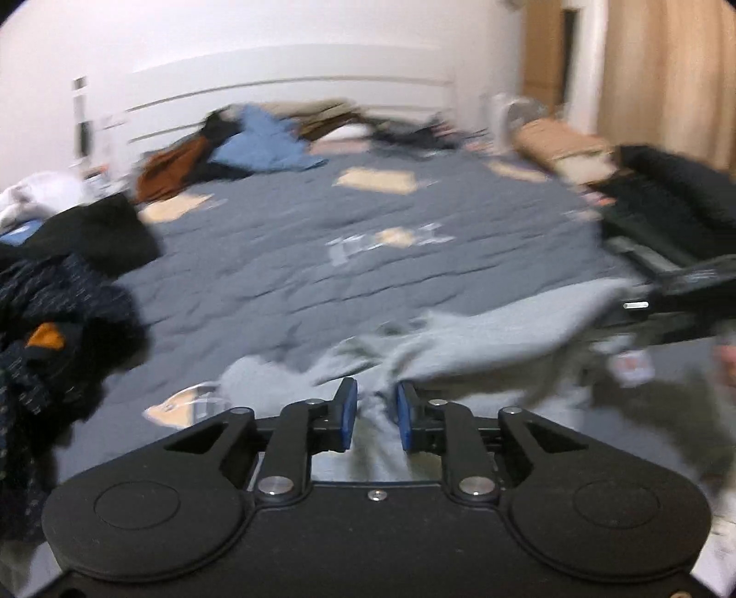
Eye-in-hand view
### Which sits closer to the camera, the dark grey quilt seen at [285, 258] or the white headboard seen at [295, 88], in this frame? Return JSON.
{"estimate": "dark grey quilt"}

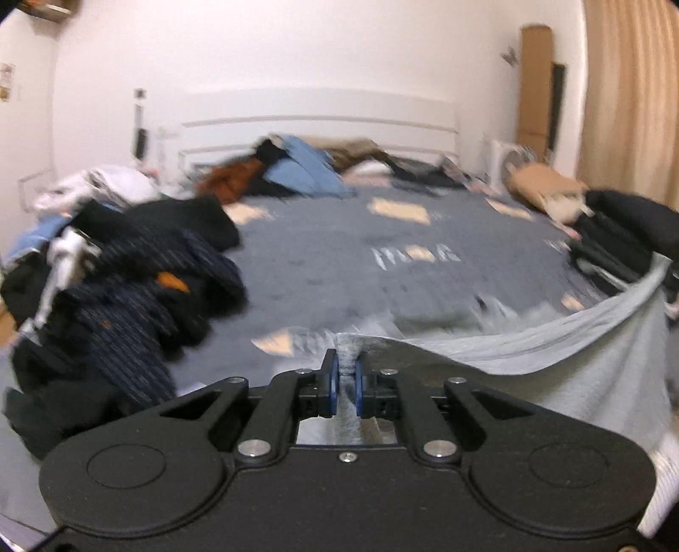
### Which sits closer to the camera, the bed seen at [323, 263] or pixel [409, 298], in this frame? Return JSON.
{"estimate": "pixel [409, 298]"}

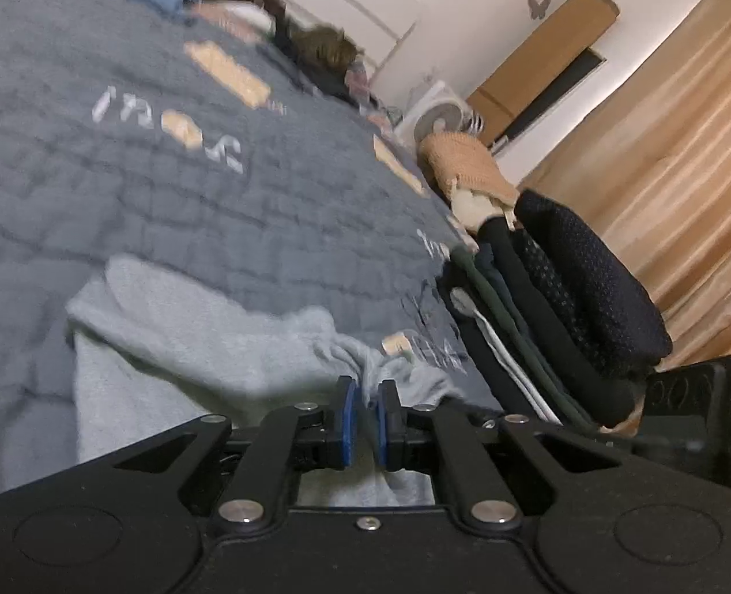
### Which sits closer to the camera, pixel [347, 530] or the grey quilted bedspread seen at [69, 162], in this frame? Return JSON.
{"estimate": "pixel [347, 530]"}

